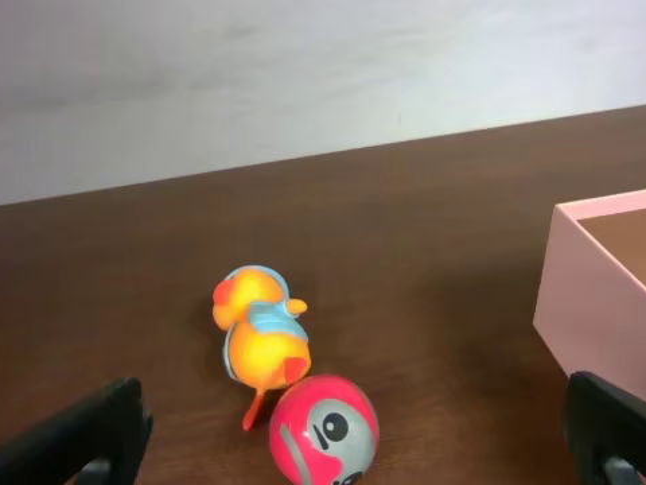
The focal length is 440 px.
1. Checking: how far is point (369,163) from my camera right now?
roughly 57.8 cm
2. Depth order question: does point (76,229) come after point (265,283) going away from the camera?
yes
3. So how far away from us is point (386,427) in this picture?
roughly 26.1 cm
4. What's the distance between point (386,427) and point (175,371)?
roughly 16.1 cm
